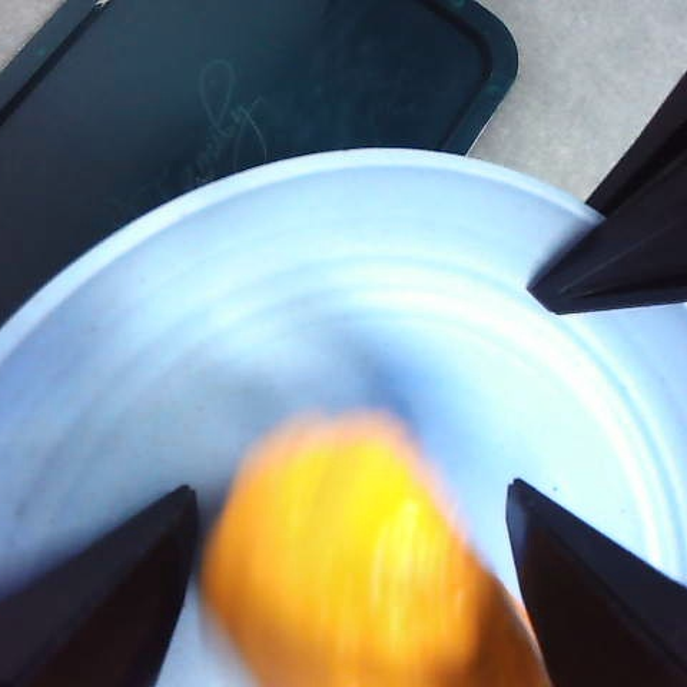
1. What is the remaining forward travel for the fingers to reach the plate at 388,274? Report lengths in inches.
1.6
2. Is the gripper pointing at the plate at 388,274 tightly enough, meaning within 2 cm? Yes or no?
no
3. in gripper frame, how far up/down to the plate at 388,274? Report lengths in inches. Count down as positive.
-1.3
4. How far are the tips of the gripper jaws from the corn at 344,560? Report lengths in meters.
0.022
